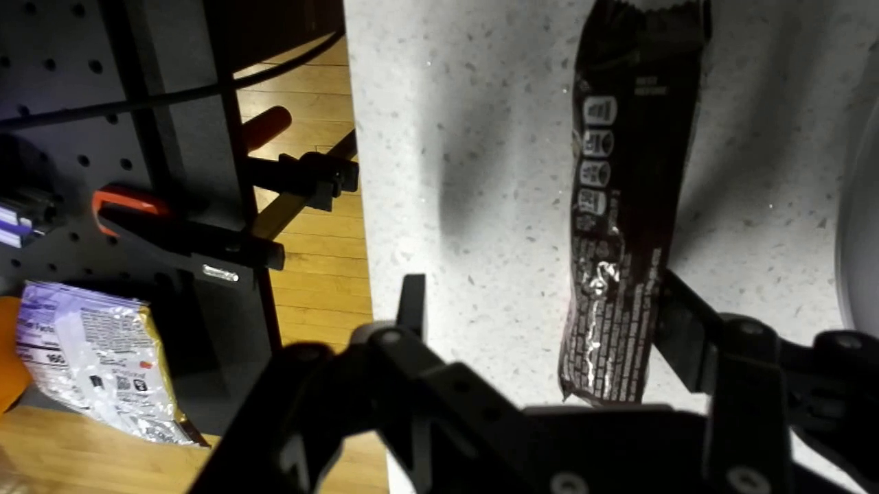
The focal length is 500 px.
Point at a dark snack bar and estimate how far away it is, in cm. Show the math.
Location: (639, 53)
Endpoints: (573, 188), (675, 207)
Apparent span = √((675 − 573)² + (207 − 188)²) = 104 px
Real span ≈ 2.7 cm
Distance from the camera = focal length × real span / apparent span = 500 × 2.7 / 104 = 13.0 cm
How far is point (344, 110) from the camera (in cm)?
105.7
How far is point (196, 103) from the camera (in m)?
0.259
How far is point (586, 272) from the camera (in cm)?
15.2
